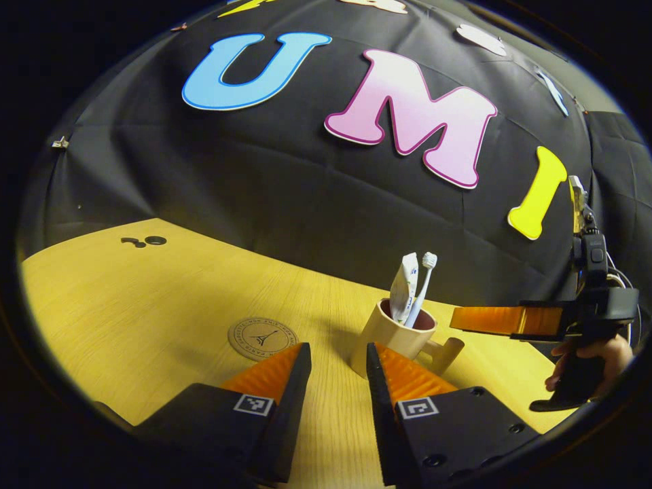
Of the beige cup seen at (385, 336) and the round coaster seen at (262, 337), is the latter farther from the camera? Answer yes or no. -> yes
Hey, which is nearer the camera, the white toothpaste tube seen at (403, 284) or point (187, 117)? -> the white toothpaste tube seen at (403, 284)
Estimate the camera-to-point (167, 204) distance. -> 18.2 inches
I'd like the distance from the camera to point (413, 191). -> 16.3 inches
